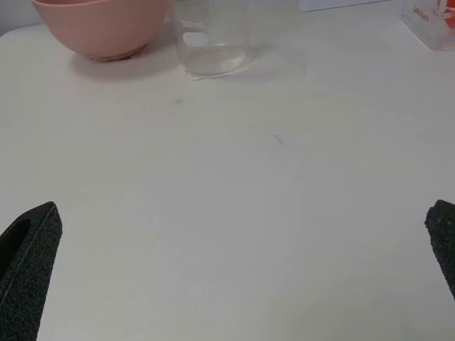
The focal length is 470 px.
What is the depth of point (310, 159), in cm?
34.2
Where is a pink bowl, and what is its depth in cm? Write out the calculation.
Pixel: (101, 9)
Edges: (41, 17), (165, 17)
Size in pixels = 165 - 41 = 124 px
Physical size ≈ 12.6 cm
Depth = focal length · physical size / size in pixels = 470 · 12.6 / 124 = 47.8 cm
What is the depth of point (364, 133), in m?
0.36
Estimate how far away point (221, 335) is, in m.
0.25
